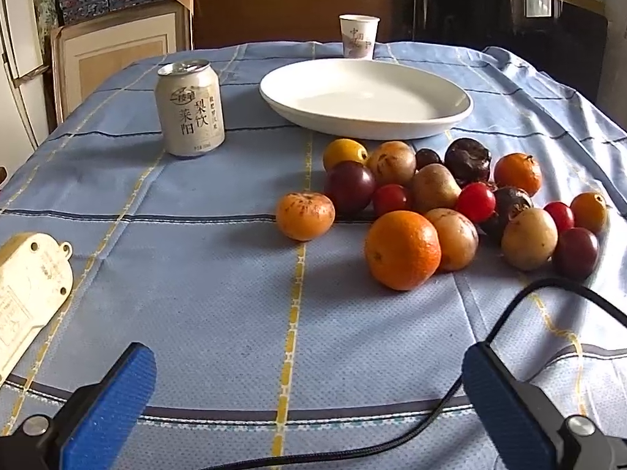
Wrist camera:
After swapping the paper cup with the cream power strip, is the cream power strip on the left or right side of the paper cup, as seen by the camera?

right

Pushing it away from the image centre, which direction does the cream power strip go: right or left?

left

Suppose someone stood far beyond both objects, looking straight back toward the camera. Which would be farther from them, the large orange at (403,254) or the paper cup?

the large orange

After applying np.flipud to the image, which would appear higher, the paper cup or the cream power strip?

the cream power strip

